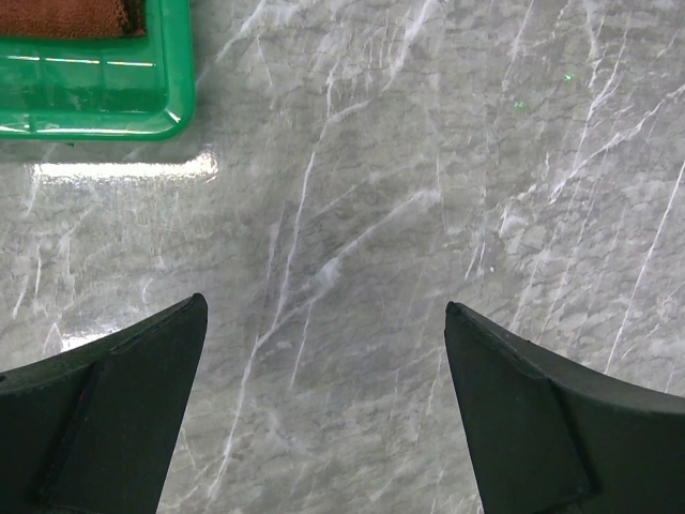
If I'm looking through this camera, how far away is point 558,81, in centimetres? Approximately 29.8 centimetres.
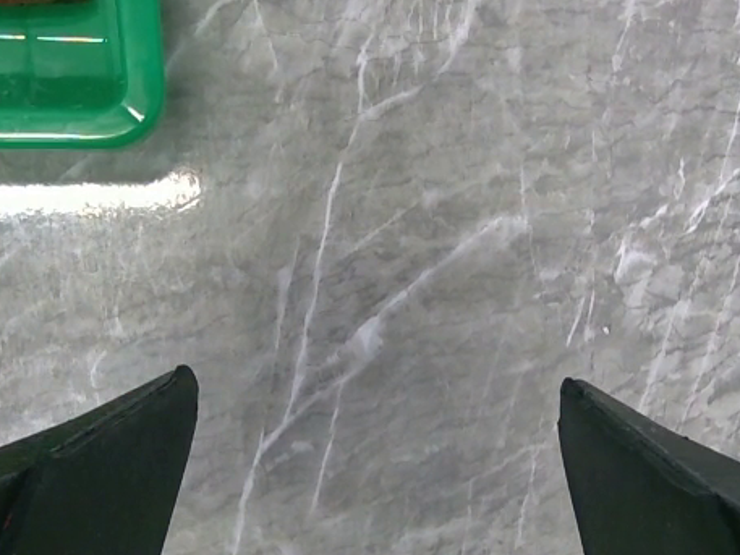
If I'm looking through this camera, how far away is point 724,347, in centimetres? Approximately 32.5 centimetres.
